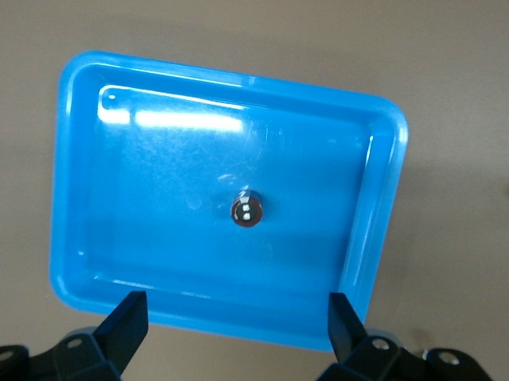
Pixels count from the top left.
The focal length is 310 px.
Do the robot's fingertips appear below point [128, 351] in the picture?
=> no
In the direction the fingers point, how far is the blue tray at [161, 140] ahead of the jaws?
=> 6.5 in
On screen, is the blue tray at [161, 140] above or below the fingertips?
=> above
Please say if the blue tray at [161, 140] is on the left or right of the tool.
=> left
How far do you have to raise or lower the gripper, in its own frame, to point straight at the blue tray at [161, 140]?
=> 4.1 in up
